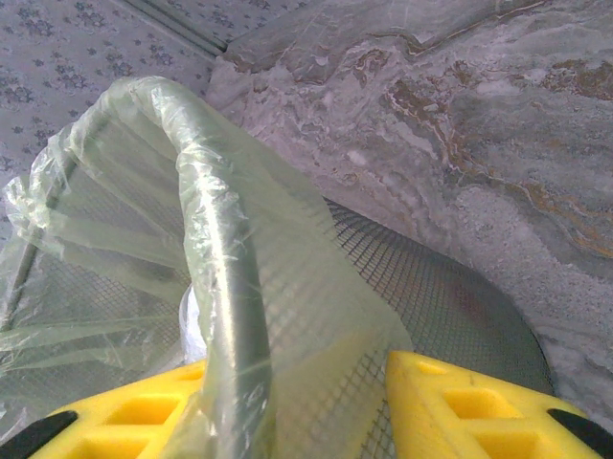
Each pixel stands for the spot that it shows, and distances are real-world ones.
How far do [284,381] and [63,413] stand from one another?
38mm

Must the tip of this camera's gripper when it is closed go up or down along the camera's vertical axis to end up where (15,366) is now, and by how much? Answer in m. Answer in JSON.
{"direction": "down", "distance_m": 0.047}

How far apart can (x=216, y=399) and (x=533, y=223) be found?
298 mm

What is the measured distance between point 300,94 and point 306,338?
1.684 feet

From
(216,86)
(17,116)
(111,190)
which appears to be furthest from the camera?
(216,86)

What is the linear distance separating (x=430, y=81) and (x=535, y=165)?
5.76 inches

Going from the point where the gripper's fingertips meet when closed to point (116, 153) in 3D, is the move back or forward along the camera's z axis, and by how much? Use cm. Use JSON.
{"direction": "forward", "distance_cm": 8.7}

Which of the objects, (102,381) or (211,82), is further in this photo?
(211,82)

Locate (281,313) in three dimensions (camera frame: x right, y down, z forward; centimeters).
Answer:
(-0.5, 1.6, 7.1)

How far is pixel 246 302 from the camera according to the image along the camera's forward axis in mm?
67

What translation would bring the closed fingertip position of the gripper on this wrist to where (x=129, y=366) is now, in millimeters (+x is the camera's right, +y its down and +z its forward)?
(-125, 60, 165)

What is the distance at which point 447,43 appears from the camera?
38.0 centimetres

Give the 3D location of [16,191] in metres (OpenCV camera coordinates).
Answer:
(-0.166, -0.022, 0.210)

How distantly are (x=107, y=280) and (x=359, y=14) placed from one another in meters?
0.443

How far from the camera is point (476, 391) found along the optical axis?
0.231 feet

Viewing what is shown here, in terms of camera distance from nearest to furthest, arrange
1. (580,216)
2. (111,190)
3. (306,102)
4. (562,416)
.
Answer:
1. (562,416)
2. (111,190)
3. (580,216)
4. (306,102)

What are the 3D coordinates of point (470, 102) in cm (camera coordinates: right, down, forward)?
(15.3, -11.9, 34.8)

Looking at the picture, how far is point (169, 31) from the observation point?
0.735 meters

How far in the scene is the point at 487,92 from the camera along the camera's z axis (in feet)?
1.113

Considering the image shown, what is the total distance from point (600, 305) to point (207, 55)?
799mm

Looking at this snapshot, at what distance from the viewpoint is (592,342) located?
9.73 inches

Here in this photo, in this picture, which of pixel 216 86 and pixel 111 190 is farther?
pixel 216 86

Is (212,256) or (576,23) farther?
(576,23)

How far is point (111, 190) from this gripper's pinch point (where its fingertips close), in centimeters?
16.3

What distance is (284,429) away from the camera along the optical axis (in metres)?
0.063

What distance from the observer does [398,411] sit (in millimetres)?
81

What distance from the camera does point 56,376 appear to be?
236 millimetres
